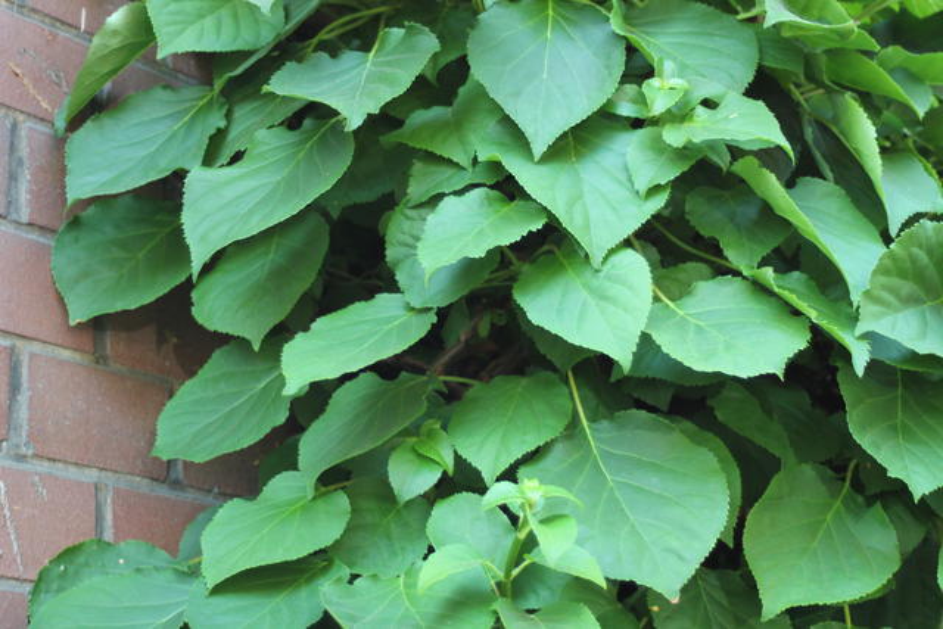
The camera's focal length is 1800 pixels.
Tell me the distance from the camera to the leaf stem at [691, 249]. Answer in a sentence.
The camera depth at the leaf stem at [691, 249] is 4 feet.
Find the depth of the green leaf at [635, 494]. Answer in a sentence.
The distance between the camera and the green leaf at [635, 494] comes out to 4 feet.
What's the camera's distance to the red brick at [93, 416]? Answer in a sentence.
As far as I can tell, the red brick at [93, 416] is 4 feet from the camera.
